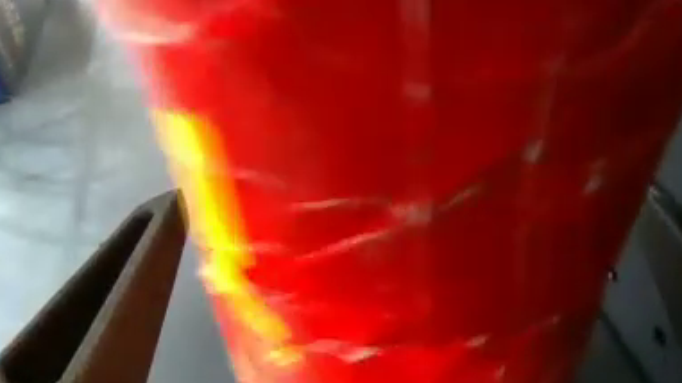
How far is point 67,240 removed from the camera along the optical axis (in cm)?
25.6

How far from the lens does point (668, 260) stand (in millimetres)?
106

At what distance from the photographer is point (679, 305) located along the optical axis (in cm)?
10.1

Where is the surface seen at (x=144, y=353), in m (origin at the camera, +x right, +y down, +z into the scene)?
(-0.034, 0.028, 0.101)

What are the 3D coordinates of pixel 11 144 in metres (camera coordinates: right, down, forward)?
(-0.171, -0.024, 0.313)

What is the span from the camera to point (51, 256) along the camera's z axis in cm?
25.0

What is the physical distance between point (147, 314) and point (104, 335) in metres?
0.017

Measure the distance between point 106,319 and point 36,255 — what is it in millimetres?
188

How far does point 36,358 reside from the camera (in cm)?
8.4

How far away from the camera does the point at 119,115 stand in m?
0.329

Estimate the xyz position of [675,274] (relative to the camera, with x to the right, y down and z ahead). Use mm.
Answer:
(62, 15, 103)

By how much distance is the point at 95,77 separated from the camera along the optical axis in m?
0.359

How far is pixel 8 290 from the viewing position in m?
0.237

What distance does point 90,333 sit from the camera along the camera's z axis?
86 mm
